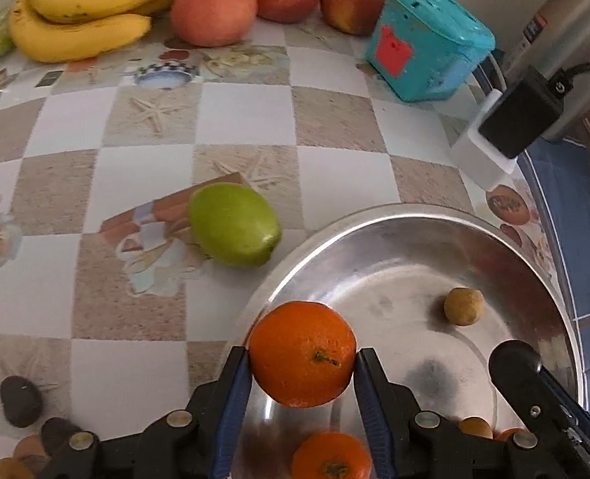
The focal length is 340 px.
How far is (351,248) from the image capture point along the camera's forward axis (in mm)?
166

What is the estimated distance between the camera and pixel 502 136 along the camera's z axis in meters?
0.208

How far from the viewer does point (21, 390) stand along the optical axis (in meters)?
0.112

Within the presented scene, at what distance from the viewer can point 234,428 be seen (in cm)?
8.2

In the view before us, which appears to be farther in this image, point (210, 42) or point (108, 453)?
point (210, 42)

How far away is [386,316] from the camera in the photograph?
0.586 feet

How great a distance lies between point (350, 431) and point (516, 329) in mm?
133

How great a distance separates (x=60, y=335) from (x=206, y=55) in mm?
231

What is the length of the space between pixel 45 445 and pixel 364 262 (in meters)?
0.192

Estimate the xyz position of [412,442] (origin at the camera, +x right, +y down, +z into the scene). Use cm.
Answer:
(2.9, 5.0, 6.8)

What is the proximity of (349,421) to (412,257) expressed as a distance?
3.90 inches

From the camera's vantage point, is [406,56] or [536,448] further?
[406,56]

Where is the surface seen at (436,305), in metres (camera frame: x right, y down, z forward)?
(0.086, 0.039, 0.187)

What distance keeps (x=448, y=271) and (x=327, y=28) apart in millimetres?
265

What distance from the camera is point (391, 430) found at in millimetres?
71

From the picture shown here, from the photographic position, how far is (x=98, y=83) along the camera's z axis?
0.694 feet

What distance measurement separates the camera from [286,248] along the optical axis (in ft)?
0.607

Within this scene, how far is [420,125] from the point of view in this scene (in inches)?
9.89

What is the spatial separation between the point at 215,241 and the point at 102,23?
230 mm

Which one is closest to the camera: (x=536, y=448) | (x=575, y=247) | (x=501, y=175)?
(x=536, y=448)

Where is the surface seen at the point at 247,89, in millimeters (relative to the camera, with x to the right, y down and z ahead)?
(-35, -112, 230)

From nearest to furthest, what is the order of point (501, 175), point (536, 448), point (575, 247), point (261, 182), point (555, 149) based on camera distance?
point (536, 448)
point (261, 182)
point (501, 175)
point (575, 247)
point (555, 149)
